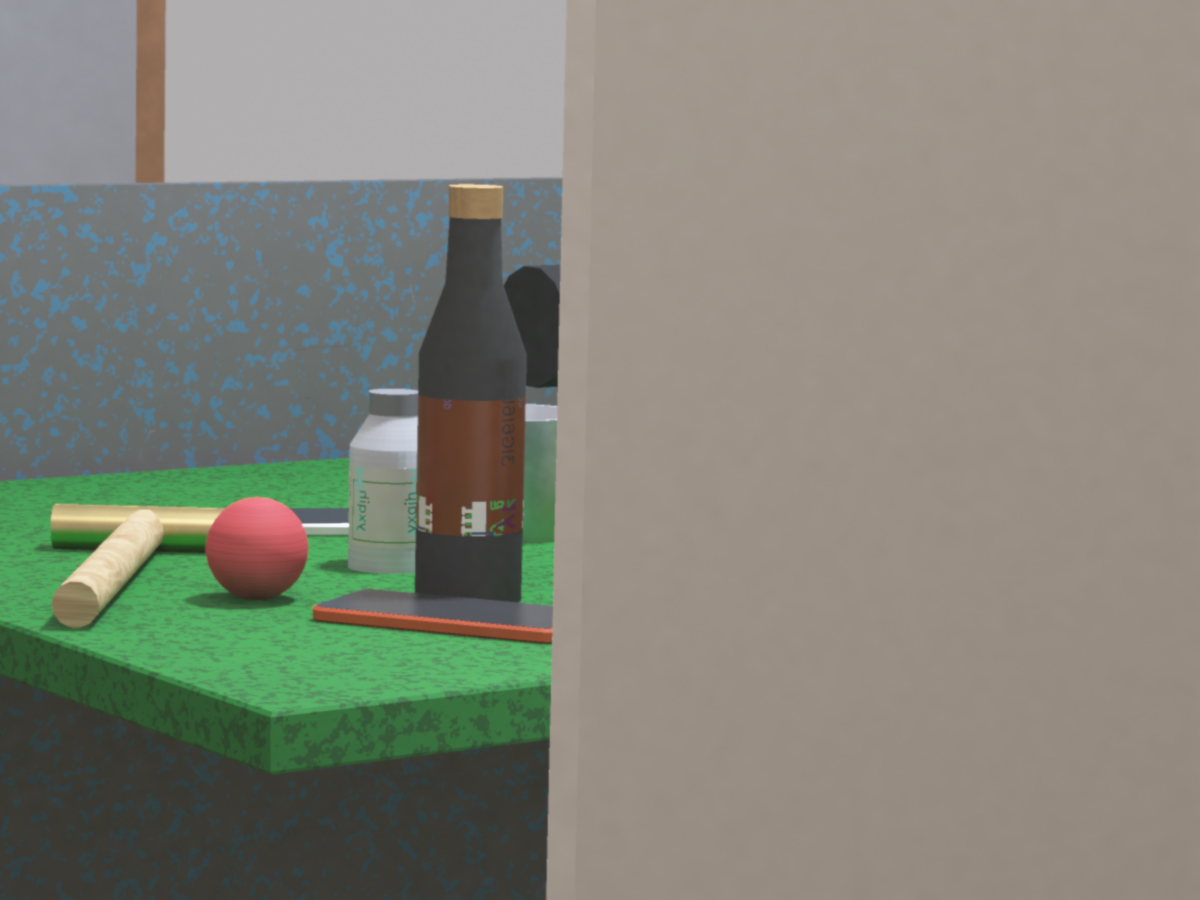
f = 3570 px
Distance of the hammer seen at column 119, row 550 from the lens? Give it in feet.
6.5
Estimate the real-world distance between the hammer seen at column 119, row 550 and the spot at column 336, row 506. Give it in feet.
1.2
Which object lies further away from the lens, the bottle seen at column 471, row 417 or the spot at column 577, row 198?
bottle seen at column 471, row 417
From the viewpoint of this shot, is the phone seen at column 440, row 615 under 9.2 feet away? Yes or no?
yes
Let me check the distance from the ball seen at column 257, row 548 to the phone seen at column 440, row 615. Give it in feet.
0.4
Which one is farther, camera-wise: the spot at column 336, row 506 or the spot at column 253, row 560?
spot at column 336, row 506
